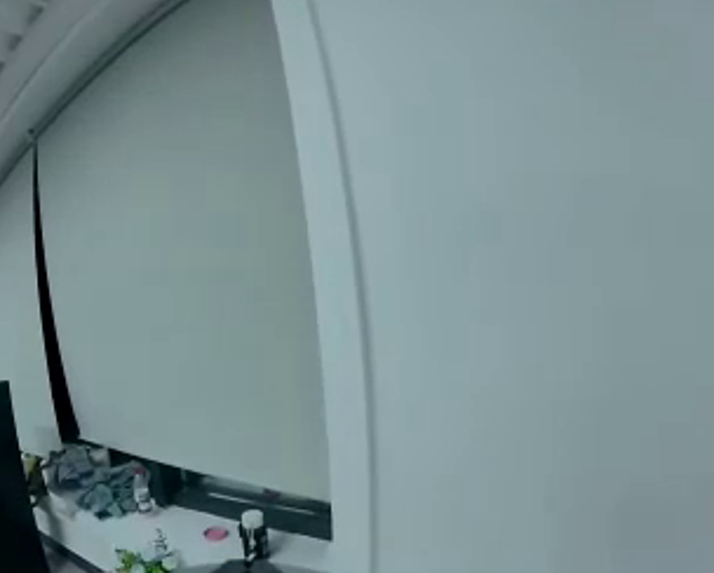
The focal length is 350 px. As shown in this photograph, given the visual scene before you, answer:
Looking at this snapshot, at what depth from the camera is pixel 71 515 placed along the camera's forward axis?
1.006m

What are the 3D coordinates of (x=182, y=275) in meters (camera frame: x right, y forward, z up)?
(-0.581, 1.121, 0.058)

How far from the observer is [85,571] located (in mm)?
1021

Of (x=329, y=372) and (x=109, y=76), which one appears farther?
(x=109, y=76)

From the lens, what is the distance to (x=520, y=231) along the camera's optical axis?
0.654 meters

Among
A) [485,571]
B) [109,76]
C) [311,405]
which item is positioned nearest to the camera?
[485,571]

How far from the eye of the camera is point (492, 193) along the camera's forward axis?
0.677 metres

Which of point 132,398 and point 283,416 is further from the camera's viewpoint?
point 132,398

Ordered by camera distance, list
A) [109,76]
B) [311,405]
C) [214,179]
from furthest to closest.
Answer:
[109,76]
[214,179]
[311,405]

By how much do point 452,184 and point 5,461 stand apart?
1.931 meters

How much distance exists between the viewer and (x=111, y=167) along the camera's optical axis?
1.317 metres

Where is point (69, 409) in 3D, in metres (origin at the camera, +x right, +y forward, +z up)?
(-1.599, 1.468, -0.625)

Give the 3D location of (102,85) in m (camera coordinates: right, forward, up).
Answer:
(-1.112, 1.397, 1.058)

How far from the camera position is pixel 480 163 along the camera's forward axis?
2.260ft

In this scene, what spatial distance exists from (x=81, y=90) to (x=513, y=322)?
7.075 ft

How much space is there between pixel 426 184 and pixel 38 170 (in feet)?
7.301

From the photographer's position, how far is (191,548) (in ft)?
2.932

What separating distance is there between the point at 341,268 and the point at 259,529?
2.636 feet

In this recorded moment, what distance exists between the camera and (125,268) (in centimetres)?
124.3

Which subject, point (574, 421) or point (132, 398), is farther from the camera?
point (132, 398)

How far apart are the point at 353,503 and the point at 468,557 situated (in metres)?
0.270

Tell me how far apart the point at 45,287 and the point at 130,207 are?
914 mm

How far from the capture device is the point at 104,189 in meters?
1.331
